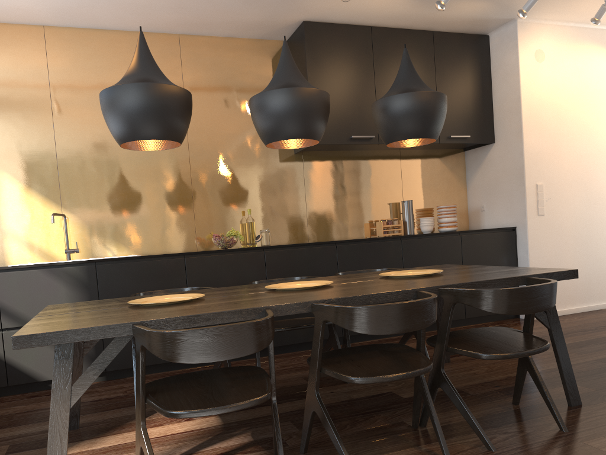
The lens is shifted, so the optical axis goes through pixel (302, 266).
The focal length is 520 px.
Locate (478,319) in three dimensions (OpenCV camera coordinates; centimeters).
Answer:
(166, 49, 496)

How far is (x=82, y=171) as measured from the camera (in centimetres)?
435

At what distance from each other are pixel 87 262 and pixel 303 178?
7.10ft

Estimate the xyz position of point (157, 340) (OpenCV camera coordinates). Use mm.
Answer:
(-471, 239, 1691)

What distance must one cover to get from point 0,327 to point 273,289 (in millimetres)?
2093

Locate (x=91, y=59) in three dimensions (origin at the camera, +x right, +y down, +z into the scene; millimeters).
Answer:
(-1756, -1720, 4345)

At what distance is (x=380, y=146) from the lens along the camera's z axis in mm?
5041

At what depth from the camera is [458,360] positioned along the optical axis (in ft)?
12.0

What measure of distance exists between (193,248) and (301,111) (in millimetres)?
2472

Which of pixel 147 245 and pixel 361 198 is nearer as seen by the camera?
pixel 147 245

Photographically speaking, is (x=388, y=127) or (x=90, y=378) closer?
(x=90, y=378)

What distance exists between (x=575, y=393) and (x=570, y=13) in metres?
3.80

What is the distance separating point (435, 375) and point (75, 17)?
3844 mm

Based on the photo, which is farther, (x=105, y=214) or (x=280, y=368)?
(x=105, y=214)

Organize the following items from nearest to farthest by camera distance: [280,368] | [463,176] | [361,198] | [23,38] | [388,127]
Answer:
[388,127], [280,368], [23,38], [361,198], [463,176]

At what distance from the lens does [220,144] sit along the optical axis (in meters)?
4.74

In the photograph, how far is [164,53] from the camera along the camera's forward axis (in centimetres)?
455

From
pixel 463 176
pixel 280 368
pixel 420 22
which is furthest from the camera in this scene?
pixel 463 176

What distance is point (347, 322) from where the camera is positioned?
194 cm

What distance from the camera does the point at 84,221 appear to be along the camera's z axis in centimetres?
436

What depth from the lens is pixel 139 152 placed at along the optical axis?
4498mm

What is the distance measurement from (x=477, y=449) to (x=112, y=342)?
60.3 inches

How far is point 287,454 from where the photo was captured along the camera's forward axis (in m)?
2.28
